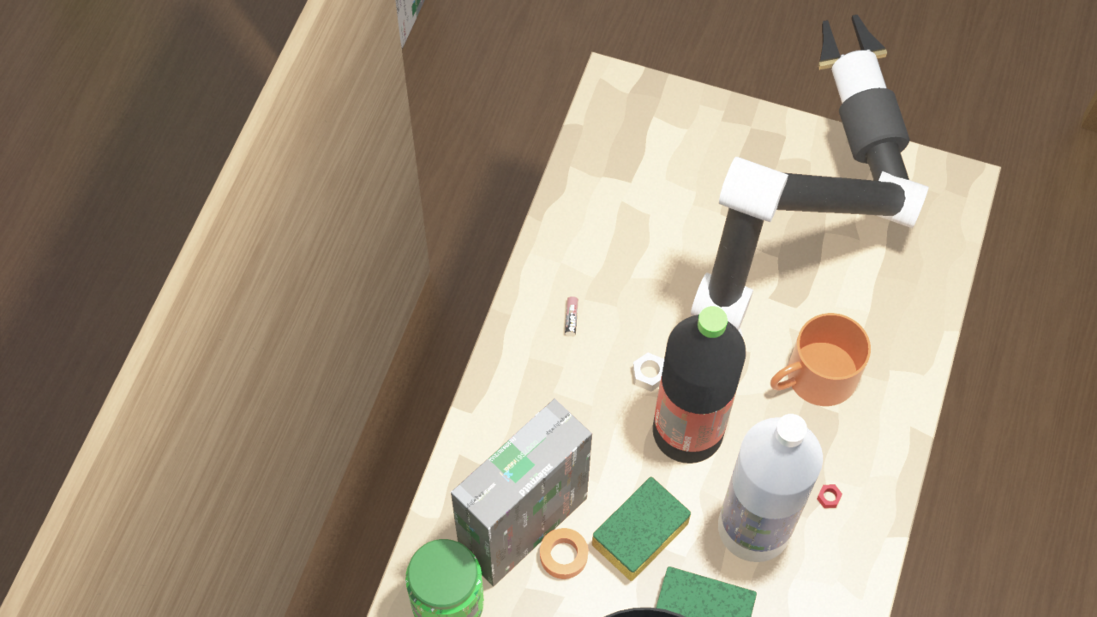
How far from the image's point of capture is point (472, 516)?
5.546 feet

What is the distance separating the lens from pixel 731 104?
85.37 inches

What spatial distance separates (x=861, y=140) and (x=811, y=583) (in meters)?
0.548

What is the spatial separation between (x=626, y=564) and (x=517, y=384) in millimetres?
279

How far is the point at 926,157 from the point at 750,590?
667mm

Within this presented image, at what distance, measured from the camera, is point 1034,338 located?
2.958 metres

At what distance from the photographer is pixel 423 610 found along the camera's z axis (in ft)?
5.738

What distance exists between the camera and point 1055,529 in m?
2.792

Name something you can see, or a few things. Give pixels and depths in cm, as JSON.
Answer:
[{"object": "sponge", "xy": [641, 528], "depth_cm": 185.4}, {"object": "nut", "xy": [834, 491], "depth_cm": 190.9}]

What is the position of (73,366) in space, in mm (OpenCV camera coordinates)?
(-875, 106, 2921)

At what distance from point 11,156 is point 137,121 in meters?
0.252

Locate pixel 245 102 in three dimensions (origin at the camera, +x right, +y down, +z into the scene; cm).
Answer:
(-60.8, -41.3, 318.3)

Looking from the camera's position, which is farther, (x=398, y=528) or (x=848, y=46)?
(x=848, y=46)

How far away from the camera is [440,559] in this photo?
1.751m

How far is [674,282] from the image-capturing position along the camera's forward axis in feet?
6.709

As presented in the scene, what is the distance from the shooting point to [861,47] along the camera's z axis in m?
2.048

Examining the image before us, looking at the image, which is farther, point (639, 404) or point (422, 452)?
point (422, 452)
